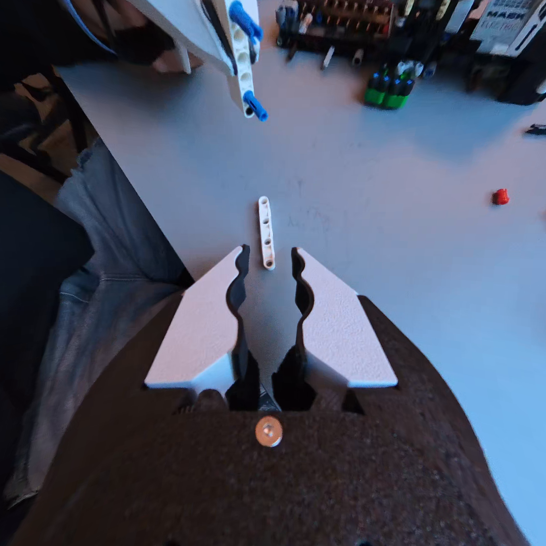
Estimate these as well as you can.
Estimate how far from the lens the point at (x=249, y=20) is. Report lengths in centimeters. Around 8.2 centimetres.
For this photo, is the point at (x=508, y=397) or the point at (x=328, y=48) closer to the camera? The point at (x=508, y=397).
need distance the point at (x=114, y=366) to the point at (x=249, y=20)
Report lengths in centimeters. Around 12.5 centimetres.
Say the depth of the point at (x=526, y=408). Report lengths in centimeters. Around 13.0 centimetres.
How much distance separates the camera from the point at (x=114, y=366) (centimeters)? Around 6.7 centimetres.
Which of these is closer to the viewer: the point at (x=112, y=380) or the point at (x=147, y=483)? The point at (x=147, y=483).
